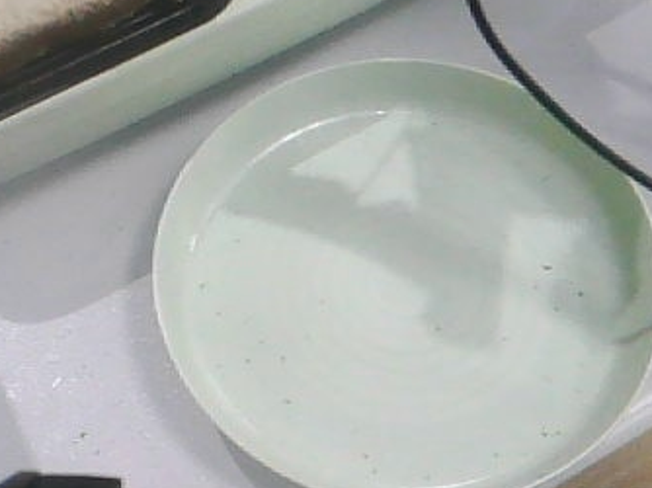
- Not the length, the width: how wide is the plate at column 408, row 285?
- 0.180 m
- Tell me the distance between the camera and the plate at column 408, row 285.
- 0.360 m
